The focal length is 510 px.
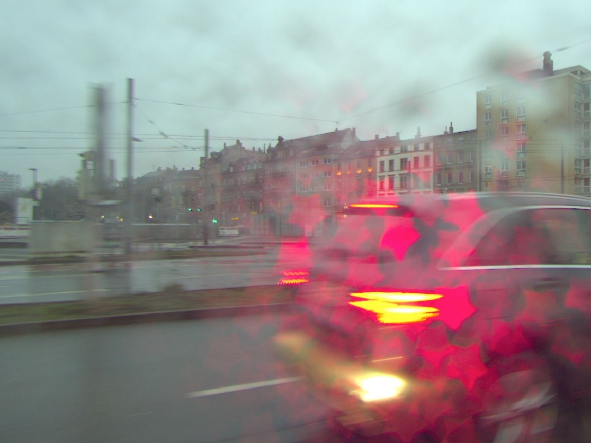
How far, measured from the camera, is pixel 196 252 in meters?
20.3

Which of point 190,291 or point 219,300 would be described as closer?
point 219,300

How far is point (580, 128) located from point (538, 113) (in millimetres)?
6731

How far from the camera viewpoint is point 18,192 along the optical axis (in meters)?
54.3

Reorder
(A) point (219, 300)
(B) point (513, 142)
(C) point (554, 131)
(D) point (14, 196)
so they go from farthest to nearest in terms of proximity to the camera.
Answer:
(B) point (513, 142) > (C) point (554, 131) > (D) point (14, 196) > (A) point (219, 300)

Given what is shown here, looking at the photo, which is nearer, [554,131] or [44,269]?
[44,269]

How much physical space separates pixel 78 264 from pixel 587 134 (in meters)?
72.9

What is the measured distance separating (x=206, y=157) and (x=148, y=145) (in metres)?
3.50

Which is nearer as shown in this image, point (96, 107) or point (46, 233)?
point (96, 107)

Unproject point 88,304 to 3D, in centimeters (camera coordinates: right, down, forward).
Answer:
(-293, 115, 780)

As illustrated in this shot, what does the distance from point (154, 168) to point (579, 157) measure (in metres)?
64.1

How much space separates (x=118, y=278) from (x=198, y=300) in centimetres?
1174

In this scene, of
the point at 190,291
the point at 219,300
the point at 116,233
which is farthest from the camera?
the point at 116,233

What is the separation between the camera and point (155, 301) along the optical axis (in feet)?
26.4

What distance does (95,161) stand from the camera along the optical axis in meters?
8.42

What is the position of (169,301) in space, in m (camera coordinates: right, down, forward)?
(-1.87, 1.17, 8.09)

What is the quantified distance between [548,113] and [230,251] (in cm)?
6509

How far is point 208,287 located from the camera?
10480 millimetres

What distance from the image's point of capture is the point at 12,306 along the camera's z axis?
8.10 meters

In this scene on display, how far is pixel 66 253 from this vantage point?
715 inches

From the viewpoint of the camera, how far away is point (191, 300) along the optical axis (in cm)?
821

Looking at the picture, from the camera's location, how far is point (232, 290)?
9.59 metres

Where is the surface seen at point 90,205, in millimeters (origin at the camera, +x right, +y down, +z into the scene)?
(-3086, -244, 8278)
